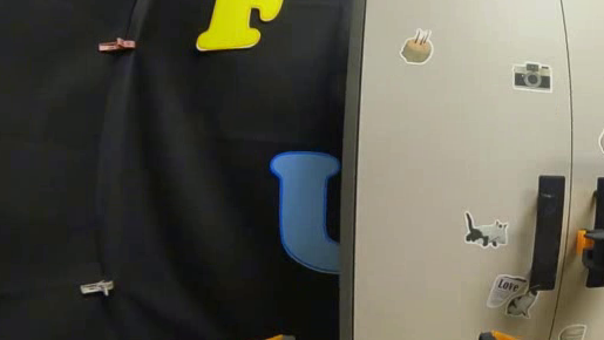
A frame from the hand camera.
| foreground pick, the spot at (266,56) vs the spot at (429,142) | The spot at (429,142). |
| depth reading for the spot at (422,178) | 16.3 inches. |
| the spot at (157,21) camera depth | 38.2 inches. |
| the spot at (502,226) depth | 15.1 inches. |
| depth reading for the spot at (230,143) | 36.7 inches. |
| the spot at (151,205) observed depth | 37.8 inches. |
| the spot at (151,205) to the spot at (157,21) dist | 23.1 inches. |
